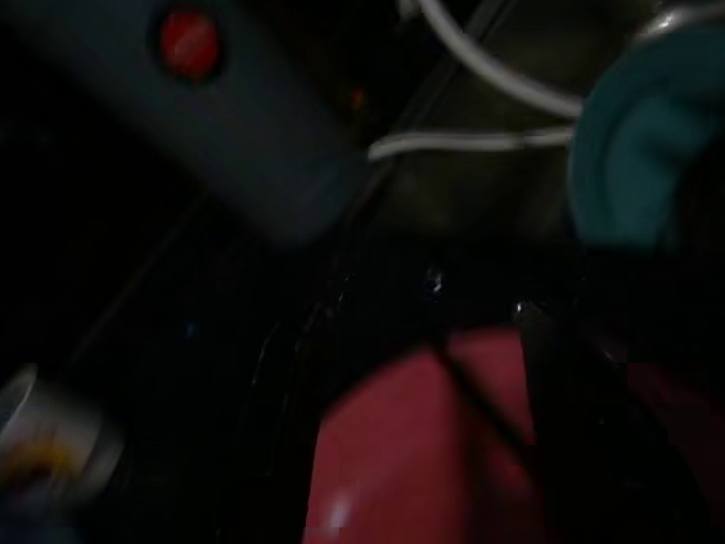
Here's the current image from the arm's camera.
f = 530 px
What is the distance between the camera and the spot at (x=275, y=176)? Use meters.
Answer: 0.35 m
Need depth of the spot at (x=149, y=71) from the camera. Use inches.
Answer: 12 in
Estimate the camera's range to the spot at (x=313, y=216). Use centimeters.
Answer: 37 cm
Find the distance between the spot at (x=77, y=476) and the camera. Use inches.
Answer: 14 in
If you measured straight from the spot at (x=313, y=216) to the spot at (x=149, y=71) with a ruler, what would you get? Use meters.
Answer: 0.13 m
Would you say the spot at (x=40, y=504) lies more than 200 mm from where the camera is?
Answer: yep
